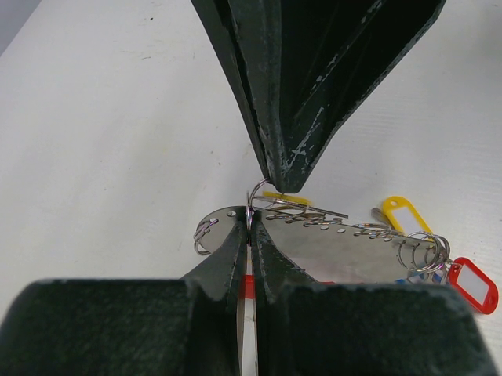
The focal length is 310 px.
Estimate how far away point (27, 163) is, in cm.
37.3
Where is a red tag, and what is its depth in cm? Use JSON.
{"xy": [478, 289], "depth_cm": 19.4}
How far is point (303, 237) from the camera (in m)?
0.151
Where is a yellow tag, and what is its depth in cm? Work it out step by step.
Location: (403, 215)
Endpoints: (389, 197), (415, 232)
Apparent size = sqrt((415 - 389)^2 + (232 - 197)^2) = 44 px
Real size: about 3.2 cm
Depth = focal length * real size / apparent size = 310 * 3.2 / 44 = 22.5 cm
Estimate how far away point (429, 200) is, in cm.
23.6
